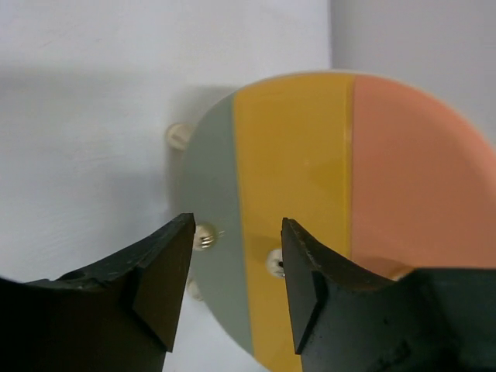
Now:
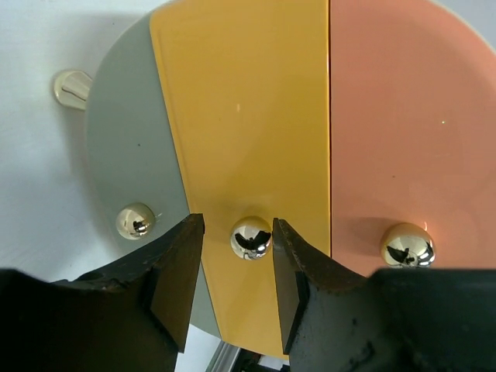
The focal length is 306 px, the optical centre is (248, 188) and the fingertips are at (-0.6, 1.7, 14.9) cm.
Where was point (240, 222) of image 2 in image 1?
[276, 245]
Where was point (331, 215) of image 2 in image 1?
[351, 250]
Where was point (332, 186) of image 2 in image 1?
[352, 226]
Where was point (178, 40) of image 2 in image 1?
[252, 109]
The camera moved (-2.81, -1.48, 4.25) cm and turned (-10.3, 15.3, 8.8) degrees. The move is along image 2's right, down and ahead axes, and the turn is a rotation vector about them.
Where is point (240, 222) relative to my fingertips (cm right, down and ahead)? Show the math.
Same point in image 1: (276, 245)
Lens distortion: small
Corrected for the turn = (276, 245) rotated by (10.3, -15.3, -8.8) degrees = (198, 191)
Parallax in x = 198 - 240 = -42 px
Pixels from centre = 198 - 248 = -50 px
Depth = (focal length * move right - pixels from centre * move ahead) / parallax = (306 * (-2.81) - (-50) * 4.25) / (-42) = (-859.86 - (-212.5)) / (-42) = -647.36 / (-42) = 15.4 cm
Right of the camera = (x - centre x) * depth / focal length = (240 - 248) * 15.4 / 306 = -0.4 cm
Down from the camera = (y - centre y) * depth / focal length = (222 - 188) * 15.4 / 306 = 1.7 cm
Offset = (right, down, depth) - fingertips = (-0.4, 1.7, 15.4) - (-0.6, 1.7, 14.9) = (0.2, 0.0, 0.5) cm
Would closing now pinch that exact spot? yes
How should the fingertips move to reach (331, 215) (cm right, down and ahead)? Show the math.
Same point in image 1: (351, 250)
Lens distortion: small
Corrected for the turn = (351, 250) rotated by (10.3, -15.3, -8.8) degrees = (268, 183)
Parallax in x = 268 - 331 = -63 px
Pixels from centre = 268 - 248 = 20 px
Depth = (focal length * move right - pixels from centre * move ahead) / parallax = (306 * (-2.81) - 20 * 4.25) / (-63) = (-859.86 - 85) / (-63) = -944.86 / (-63) = 15.0 cm
Right of the camera = (x - centre x) * depth / focal length = (331 - 248) * 15.0 / 306 = 4.1 cm
Down from the camera = (y - centre y) * depth / focal length = (215 - 188) * 15.0 / 306 = 1.3 cm
Offset = (right, down, depth) - fingertips = (4.1, 1.3, 15.0) - (-0.6, 1.7, 14.9) = (4.7, -0.4, 0.1) cm
Would closing now pinch that exact spot? maybe
